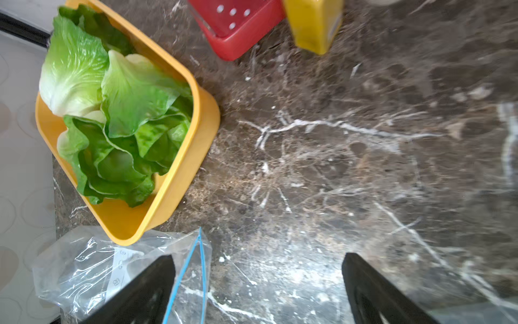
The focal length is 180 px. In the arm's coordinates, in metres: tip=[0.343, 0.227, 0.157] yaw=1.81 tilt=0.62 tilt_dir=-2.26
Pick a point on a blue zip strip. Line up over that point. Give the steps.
Blue zip strip: pixel (198, 239)
Going straight down, the gripper lands at: (304, 206)
Offset right in the image: about -0.163 m
Offset up in the image: about -0.062 m
Image right, in the arm's axes = (cos(yaw), sin(yaw)) = (cos(1.81), sin(1.81)) = (-0.237, 0.972)
Image up, in the arm's axes = (-sin(yaw), cos(yaw)) = (-0.972, -0.237)
Move = offset right * image right + offset up * image up = -0.163 * (-0.237, 0.972) + (-0.062) * (-0.972, -0.237) = (0.099, -0.144) m
Goal = tip + move = (0.343, 0.227) + (0.099, -0.144) = (0.442, 0.083) m
Distance to move = sqrt(0.099^2 + (-0.144)^2) = 0.175 m
Lined up to begin with (within 0.02 m)? 0.175 >= 0.02, so no
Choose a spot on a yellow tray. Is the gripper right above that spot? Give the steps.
Yellow tray: pixel (125, 222)
Going straight down, the gripper lands at: (304, 206)
Offset right in the image: about -0.272 m
Offset up in the image: about -0.038 m
Image right, in the arm's axes = (cos(yaw), sin(yaw)) = (cos(1.81), sin(1.81)) = (-0.237, 0.972)
Image up, in the arm's axes = (-sin(yaw), cos(yaw)) = (-0.972, -0.237)
Move = offset right * image right + offset up * image up = -0.272 * (-0.237, 0.972) + (-0.038) * (-0.972, -0.237) = (0.101, -0.255) m
Goal = tip + move = (0.343, 0.227) + (0.101, -0.255) = (0.444, -0.028) m
Distance to move = sqrt(0.101^2 + (-0.255)^2) = 0.274 m
Lined up (within 0.02 m)? 0.274 >= 0.02, so no
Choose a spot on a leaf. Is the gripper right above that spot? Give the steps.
Leaf: pixel (74, 68)
Going straight down, the gripper lands at: (304, 206)
Offset right in the image: about -0.332 m
Offset up in the image: about 0.185 m
Image right, in the arm's axes = (cos(yaw), sin(yaw)) = (cos(1.81), sin(1.81)) = (-0.237, 0.972)
Image up, in the arm's axes = (-sin(yaw), cos(yaw)) = (-0.972, -0.237)
Move = offset right * image right + offset up * image up = -0.332 * (-0.237, 0.972) + 0.185 * (-0.972, -0.237) = (-0.101, -0.367) m
Goal = tip + move = (0.343, 0.227) + (-0.101, -0.367) = (0.242, -0.140) m
Distance to move = sqrt((-0.101)^2 + (-0.367)^2) = 0.381 m
Lined up (within 0.02 m)? 0.381 >= 0.02, so no
